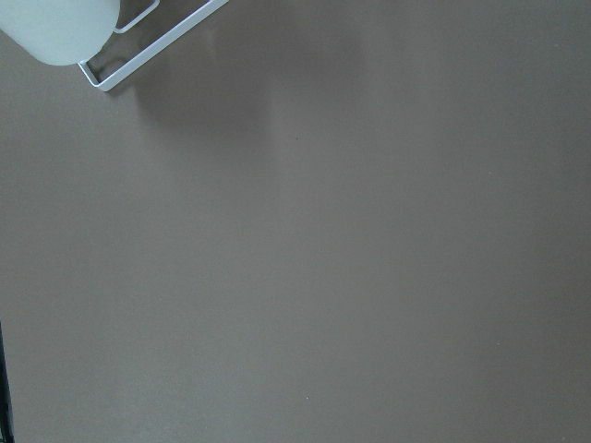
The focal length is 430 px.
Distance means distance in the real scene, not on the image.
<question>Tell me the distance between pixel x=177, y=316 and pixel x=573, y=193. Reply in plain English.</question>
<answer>Approximately 0.337 m.</answer>
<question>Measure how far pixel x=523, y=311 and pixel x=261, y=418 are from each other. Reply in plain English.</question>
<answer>Around 0.232 m, point to point.</answer>
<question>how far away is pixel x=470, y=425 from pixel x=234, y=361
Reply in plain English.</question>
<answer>Close to 0.201 m.</answer>
